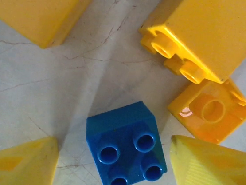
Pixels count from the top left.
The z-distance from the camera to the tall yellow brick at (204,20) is 6 cm.
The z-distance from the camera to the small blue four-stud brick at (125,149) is 8 cm.
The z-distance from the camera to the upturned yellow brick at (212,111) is 9 cm.
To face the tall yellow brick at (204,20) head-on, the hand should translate 3 cm to the right and 6 cm up.
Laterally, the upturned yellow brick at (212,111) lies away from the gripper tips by 5 cm to the right.
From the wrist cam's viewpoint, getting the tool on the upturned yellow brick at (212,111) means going up.
